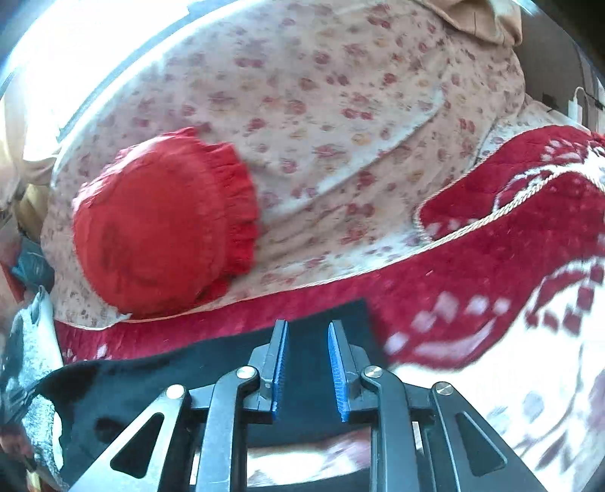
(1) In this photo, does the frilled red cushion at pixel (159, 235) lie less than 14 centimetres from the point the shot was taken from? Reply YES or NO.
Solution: NO
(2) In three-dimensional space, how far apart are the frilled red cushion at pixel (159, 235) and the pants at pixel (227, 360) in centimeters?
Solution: It comes to 20.6 centimetres.
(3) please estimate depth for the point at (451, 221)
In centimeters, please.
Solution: Close to 27.5 centimetres.
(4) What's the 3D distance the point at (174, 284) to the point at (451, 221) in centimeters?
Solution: Roughly 42.1 centimetres.
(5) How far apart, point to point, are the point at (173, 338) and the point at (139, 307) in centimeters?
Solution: Somewhere around 13.4 centimetres.
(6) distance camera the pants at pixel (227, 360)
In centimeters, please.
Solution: 20.5 centimetres.
